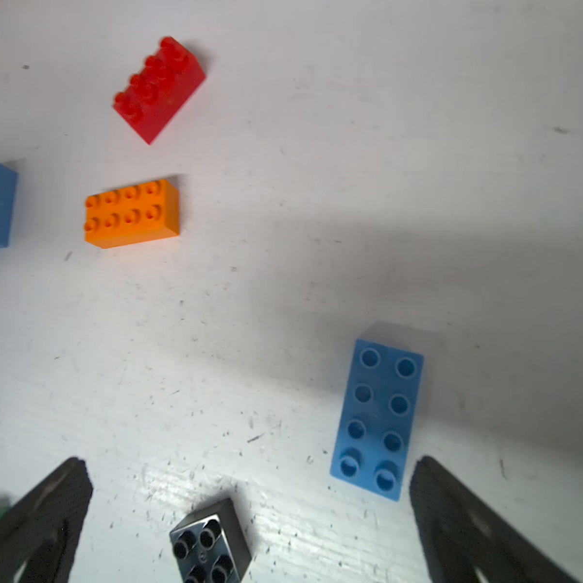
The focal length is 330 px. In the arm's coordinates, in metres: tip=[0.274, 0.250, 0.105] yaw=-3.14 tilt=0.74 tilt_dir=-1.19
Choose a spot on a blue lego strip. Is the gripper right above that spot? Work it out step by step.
Blue lego strip: at (370, 454)
Going straight down, the gripper lands at: (305, 421)
Gap right in the picture ≈ 0.033 m
Gap up in the picture ≈ -0.010 m
Picture right, in the arm's axes = (cos(yaw), sin(yaw)) = (cos(-3.14), sin(-3.14)) = (-1.000, -0.002)
Picture up, in the arm's axes = (-sin(yaw), cos(yaw)) = (0.002, -1.000)
Move = gap right × picture right + gap up × picture up = 0.033 × (-1.000, -0.002) + (-0.010) × (0.002, -1.000) = (-0.033, 0.010) m
New position = tip + move = (0.274, 0.250) + (-0.033, 0.010) = (0.241, 0.260) m
Length of the move = √((-0.033)² + 0.010²) = 0.034 m
Lined up (within 0.02 m)? 0.034 ≥ 0.02, so no
